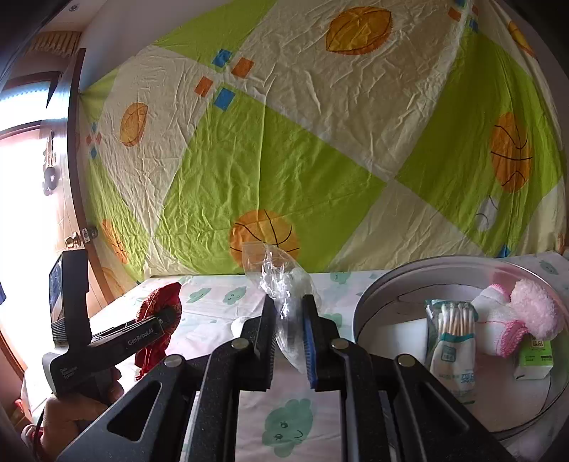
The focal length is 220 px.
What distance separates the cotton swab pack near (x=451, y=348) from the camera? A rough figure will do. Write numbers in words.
Thirteen centimetres.
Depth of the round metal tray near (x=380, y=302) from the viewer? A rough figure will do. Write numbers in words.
Twenty-six centimetres.
